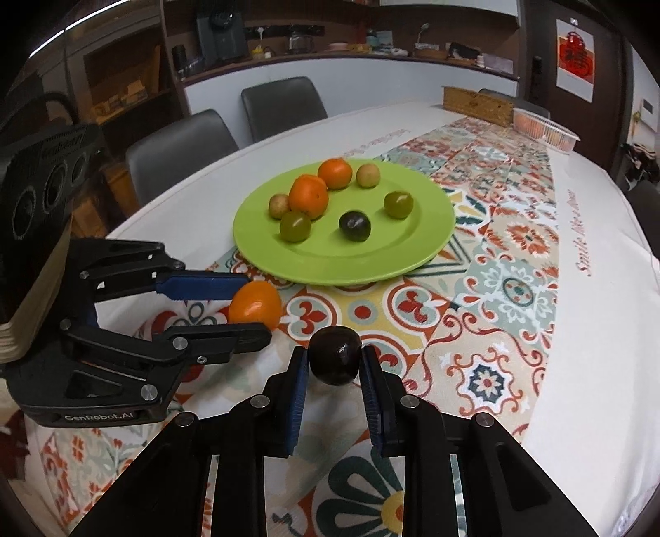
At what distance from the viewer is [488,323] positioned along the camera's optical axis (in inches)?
6.35

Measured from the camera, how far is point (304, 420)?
5.22 inches

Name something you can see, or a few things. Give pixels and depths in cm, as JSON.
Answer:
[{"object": "orange", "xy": [256, 307], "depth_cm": 13.1}, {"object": "dark plum", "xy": [335, 355], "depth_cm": 11.4}]

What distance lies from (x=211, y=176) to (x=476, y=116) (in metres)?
0.857

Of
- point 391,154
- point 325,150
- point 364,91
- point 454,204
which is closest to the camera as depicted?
point 454,204

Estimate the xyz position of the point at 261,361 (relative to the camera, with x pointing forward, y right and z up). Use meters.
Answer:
(0.161, -0.049, -0.052)

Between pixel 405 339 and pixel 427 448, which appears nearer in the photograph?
pixel 427 448

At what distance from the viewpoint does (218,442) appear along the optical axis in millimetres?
63

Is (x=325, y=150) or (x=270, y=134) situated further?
(x=270, y=134)

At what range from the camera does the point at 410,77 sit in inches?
53.62

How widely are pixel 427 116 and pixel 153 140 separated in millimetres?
874

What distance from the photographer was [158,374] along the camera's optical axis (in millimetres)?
80

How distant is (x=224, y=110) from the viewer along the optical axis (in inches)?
30.26

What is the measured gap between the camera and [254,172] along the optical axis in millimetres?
376

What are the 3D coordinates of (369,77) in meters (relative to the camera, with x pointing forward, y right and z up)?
(1.219, 0.229, 1.319)

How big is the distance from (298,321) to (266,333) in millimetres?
56

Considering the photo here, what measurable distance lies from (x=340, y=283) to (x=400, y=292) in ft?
0.160

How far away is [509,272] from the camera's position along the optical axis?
0.627 feet
